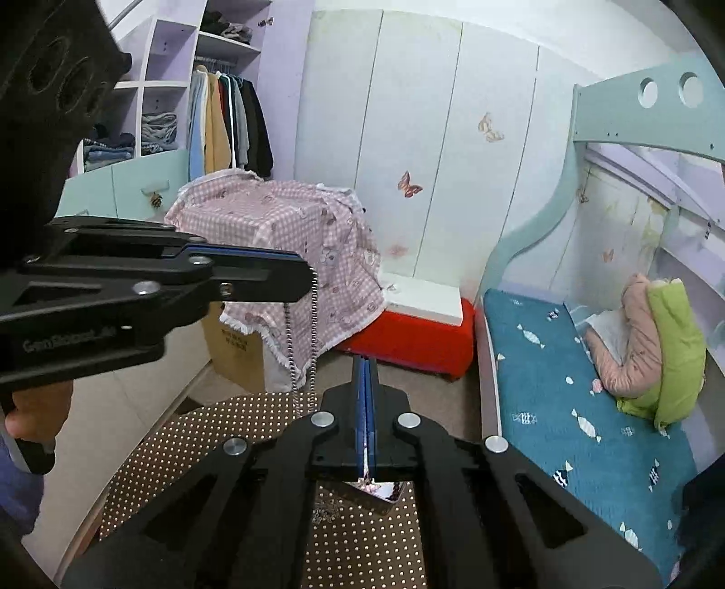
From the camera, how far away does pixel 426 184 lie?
50.35 inches

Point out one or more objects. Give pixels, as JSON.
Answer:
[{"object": "mirrored jewelry box", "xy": [379, 491]}, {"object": "polka-dot table", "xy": [217, 436]}, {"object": "silver chain", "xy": [314, 332]}]

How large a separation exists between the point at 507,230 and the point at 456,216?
283 millimetres

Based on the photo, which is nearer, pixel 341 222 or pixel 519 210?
pixel 341 222

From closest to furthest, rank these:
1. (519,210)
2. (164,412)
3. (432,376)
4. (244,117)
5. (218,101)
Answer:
(218,101) < (164,412) < (244,117) < (519,210) < (432,376)

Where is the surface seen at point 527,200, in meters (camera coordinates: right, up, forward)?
(0.824, 0.475, 1.164)

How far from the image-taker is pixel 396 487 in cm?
30.8

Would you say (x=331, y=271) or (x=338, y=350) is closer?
(x=331, y=271)

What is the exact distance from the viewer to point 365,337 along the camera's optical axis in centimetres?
135.7

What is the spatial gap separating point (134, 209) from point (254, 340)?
2.250ft

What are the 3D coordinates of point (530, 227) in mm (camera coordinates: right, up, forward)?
(854, 345, 1208)

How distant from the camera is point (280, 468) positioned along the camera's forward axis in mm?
59

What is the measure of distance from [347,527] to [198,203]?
1.128 m

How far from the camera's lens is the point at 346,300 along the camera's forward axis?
1252mm

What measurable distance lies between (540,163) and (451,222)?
0.577m

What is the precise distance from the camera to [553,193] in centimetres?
110.0

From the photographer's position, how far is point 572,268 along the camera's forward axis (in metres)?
1.237

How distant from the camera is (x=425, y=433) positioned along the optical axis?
0.074m
